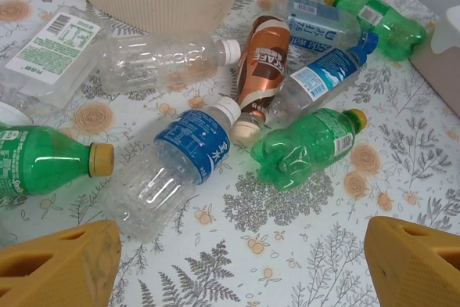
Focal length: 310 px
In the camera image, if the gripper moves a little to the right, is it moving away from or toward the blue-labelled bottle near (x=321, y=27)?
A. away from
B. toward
B
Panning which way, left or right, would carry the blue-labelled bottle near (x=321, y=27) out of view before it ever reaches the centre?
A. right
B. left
B
